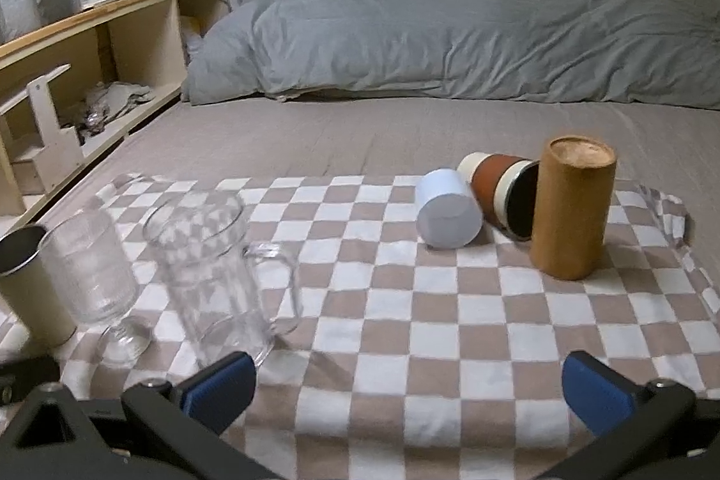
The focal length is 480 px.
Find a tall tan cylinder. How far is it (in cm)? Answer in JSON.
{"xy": [578, 167], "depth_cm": 37.0}
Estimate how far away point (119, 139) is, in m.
0.891
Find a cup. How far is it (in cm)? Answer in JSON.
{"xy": [503, 181], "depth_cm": 45.8}
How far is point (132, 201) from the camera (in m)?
0.583
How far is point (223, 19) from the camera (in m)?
1.087
